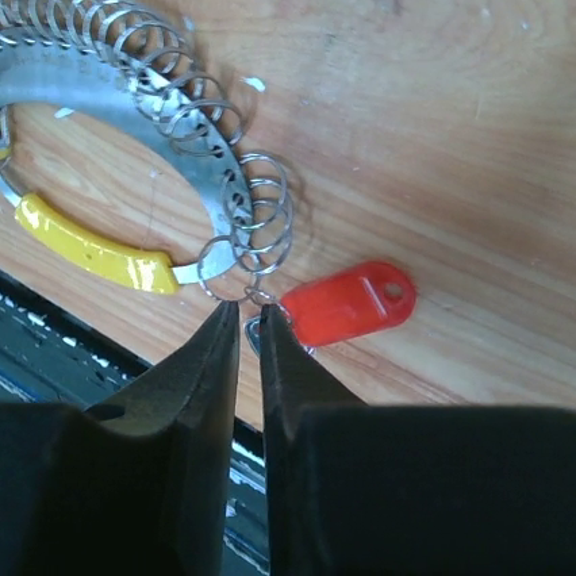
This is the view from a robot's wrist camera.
Query: Horizontally, is the gripper to the left or right of the red-headed key in the frame?
Result: left
Query: fingertips short of the red-headed key after moving the gripper 2cm forward? True or false?
Result: false
Query: If the robot picked up the red-headed key, which horizontal direction would it need to carry it to reach the yellow handle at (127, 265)?
Result: left
